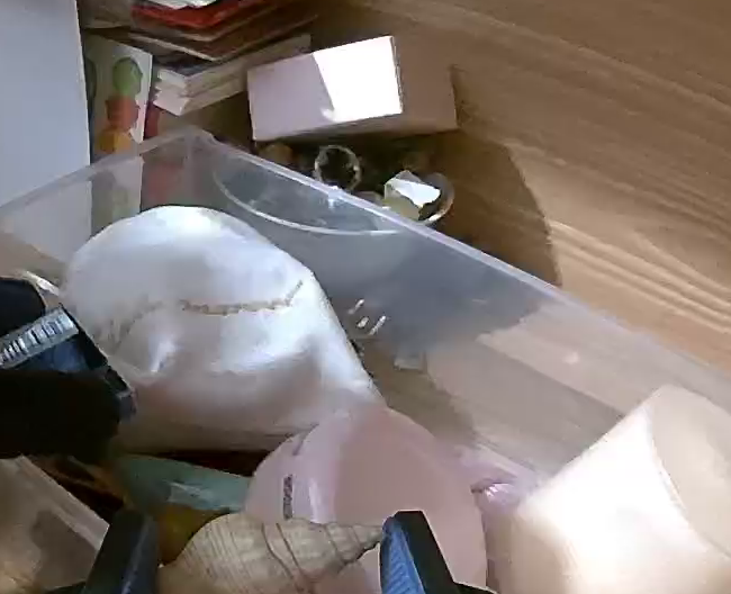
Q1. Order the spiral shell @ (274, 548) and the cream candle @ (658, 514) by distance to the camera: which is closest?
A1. spiral shell

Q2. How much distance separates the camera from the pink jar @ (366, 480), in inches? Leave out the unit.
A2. 5.8

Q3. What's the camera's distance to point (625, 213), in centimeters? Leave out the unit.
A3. 31.4

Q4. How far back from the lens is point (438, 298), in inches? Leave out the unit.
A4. 9.9

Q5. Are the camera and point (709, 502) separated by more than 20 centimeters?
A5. No.

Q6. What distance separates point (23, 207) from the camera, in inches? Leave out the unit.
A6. 8.3

